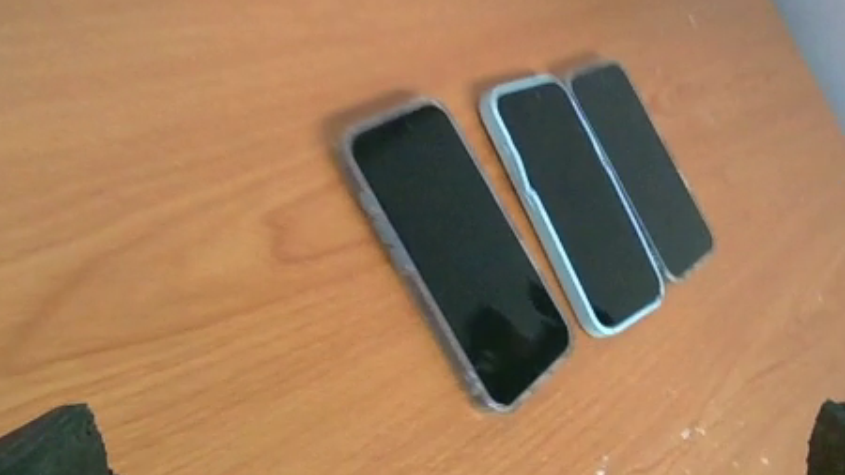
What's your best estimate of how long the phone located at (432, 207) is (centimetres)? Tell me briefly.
15.0 cm end to end.
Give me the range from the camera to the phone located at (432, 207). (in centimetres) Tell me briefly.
The camera is 35.4 cm from the phone located at (432, 207).
